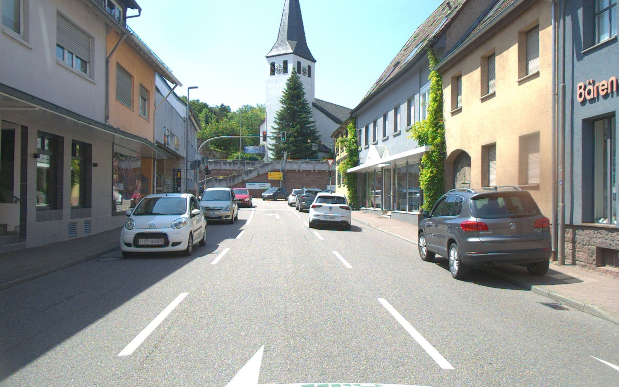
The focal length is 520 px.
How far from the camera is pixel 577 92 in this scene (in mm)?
11197

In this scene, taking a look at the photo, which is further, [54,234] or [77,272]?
[54,234]

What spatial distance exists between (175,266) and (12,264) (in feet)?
10.2

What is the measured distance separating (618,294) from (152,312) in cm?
703

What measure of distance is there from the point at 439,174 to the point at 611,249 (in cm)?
975

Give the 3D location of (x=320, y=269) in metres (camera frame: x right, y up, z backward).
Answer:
(0.12, -1.48, -10.30)

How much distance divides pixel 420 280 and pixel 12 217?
9674 millimetres

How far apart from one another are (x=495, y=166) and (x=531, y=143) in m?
2.15

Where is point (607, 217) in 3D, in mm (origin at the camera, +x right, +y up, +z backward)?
(6190, -542, -11011)

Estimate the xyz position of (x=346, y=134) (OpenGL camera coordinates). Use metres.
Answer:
(2.61, 4.32, -42.45)

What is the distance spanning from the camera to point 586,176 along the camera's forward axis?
1092 cm

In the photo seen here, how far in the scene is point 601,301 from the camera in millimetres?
7744

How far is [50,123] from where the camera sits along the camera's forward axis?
43.0ft

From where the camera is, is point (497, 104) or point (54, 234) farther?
point (497, 104)

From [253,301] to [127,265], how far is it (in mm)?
4939

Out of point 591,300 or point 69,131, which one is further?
point 69,131

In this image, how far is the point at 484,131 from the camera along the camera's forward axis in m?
16.0

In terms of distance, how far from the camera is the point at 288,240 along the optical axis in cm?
1584

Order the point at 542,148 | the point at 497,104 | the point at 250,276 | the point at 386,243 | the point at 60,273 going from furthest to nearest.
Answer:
the point at 386,243
the point at 497,104
the point at 542,148
the point at 60,273
the point at 250,276

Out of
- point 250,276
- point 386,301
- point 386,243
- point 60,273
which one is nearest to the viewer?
point 386,301

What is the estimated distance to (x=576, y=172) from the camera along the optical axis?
36.6ft

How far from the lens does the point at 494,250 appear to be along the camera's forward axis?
9.41 meters

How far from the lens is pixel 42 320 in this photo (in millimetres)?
6325
